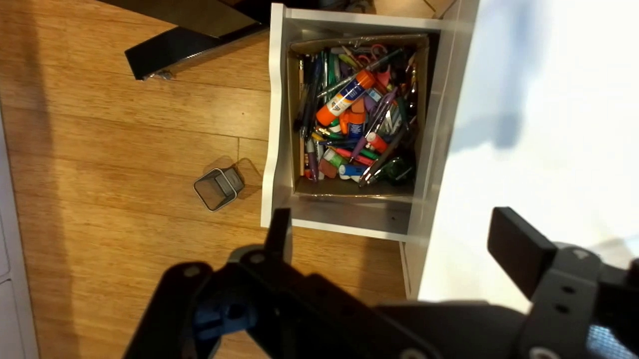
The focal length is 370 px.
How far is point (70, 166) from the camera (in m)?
1.184
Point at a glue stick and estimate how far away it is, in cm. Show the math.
Location: (362, 83)
Edge pixels: (319, 122), (371, 73)
Size in pixels = √((371 − 319)² + (122 − 73)²) = 71 px
Actual size ≈ 11.4 cm
Distance = focal length × actual size / size in pixels = 370 × 11.4 / 71 = 59.4 cm
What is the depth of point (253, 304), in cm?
11.5
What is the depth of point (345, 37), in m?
0.534
